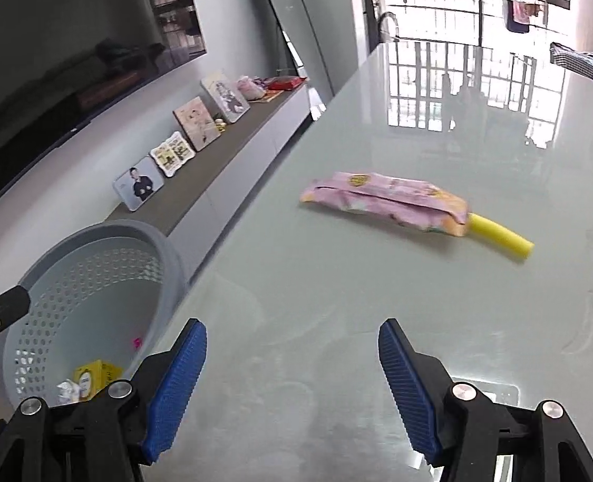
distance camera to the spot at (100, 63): 72.8 centimetres
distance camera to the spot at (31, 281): 30.3 centimetres
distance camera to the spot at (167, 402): 7.4 centimetres
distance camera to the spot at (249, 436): 14.3 centimetres
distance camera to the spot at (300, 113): 166.5 centimetres
